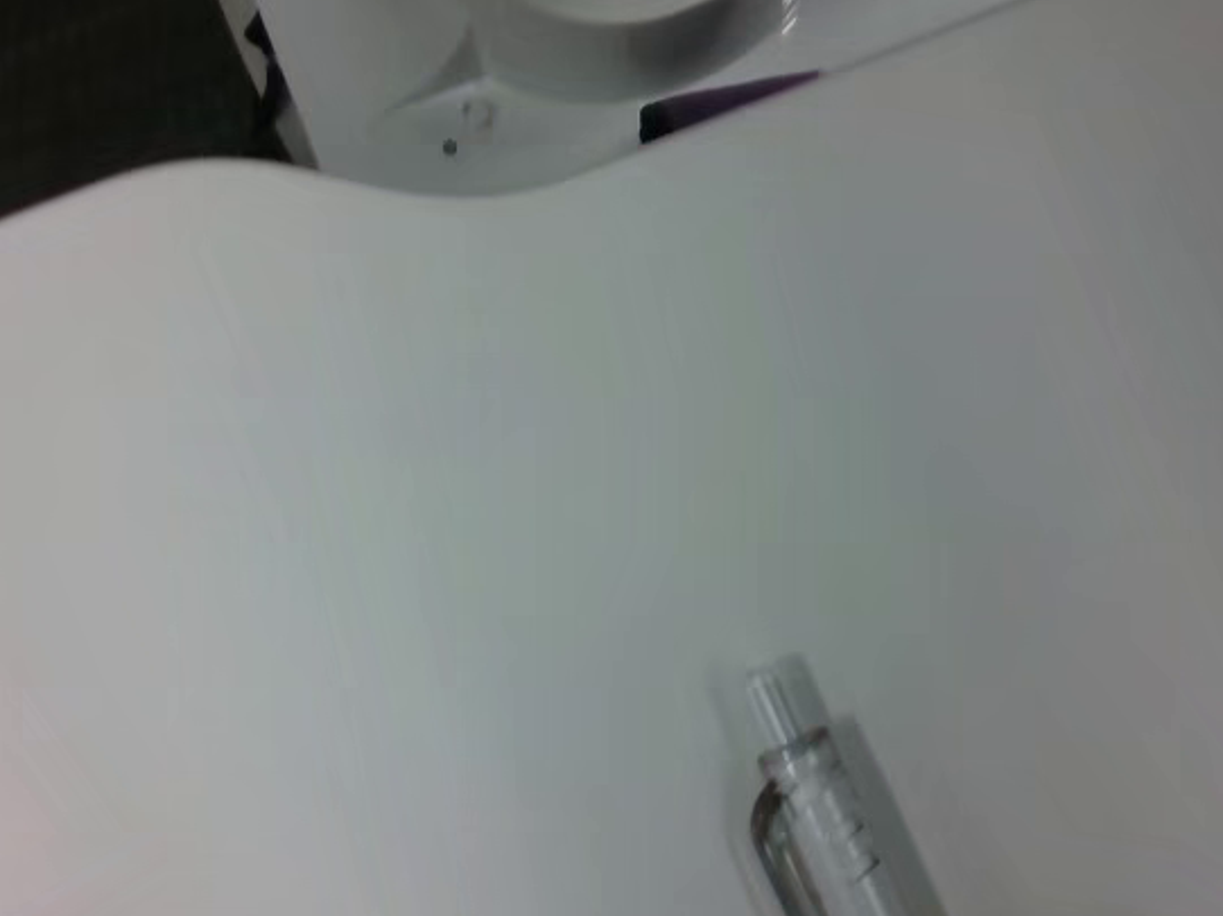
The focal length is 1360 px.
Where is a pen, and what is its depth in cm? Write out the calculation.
Pixel: (853, 869)
Opposite edges: (778, 895), (875, 853)
Size in pixels = sqrt((875 - 778)**2 + (895 - 853)**2) = 106 px
Actual size ~ 1.5 cm
Depth = focal length * actual size / size in pixels = 1360 * 1.5 / 106 = 19.2 cm
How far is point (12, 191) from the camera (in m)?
0.980
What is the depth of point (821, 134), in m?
0.205
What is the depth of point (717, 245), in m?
0.204
